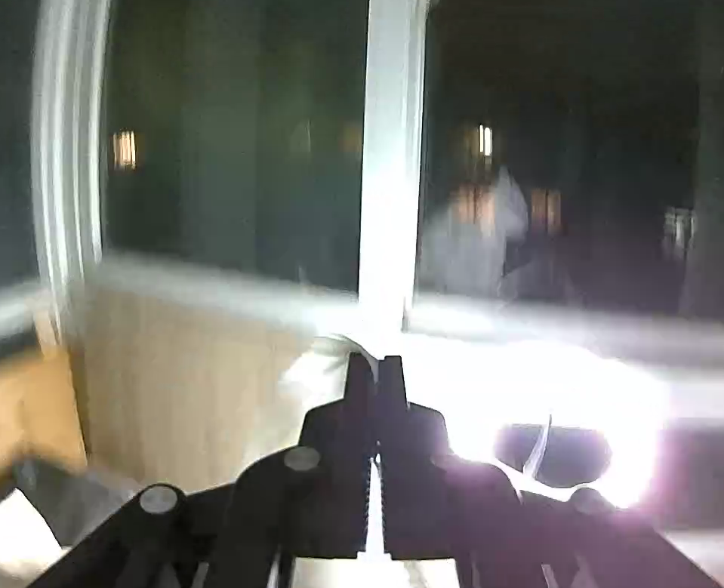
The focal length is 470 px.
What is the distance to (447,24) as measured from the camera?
1.834ft

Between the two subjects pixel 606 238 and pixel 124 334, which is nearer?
pixel 606 238

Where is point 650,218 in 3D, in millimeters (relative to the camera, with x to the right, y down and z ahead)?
(398, -96, 549)

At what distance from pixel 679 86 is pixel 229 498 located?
0.68 meters

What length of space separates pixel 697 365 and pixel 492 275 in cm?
35.1

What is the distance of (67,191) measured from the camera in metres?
0.82

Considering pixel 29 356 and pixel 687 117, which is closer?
pixel 687 117

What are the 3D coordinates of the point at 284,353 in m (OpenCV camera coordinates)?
(-0.117, 0.091, 0.697)

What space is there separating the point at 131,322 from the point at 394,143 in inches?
23.37

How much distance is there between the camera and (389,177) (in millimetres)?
635

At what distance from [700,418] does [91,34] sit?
1324 mm

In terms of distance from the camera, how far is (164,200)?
0.79 metres

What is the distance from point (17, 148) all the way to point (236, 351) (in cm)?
61.2

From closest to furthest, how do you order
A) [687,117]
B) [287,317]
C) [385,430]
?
[385,430], [687,117], [287,317]

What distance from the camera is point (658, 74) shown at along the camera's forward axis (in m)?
0.48

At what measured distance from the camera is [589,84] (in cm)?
52.4

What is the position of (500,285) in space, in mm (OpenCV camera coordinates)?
(198, -10, 651)

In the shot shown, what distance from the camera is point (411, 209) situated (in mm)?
650

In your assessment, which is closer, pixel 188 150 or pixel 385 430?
pixel 385 430

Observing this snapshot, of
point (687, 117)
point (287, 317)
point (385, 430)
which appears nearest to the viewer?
point (385, 430)

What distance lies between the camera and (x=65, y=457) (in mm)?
819

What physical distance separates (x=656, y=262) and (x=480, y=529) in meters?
0.64

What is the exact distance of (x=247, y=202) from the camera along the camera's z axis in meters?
0.73
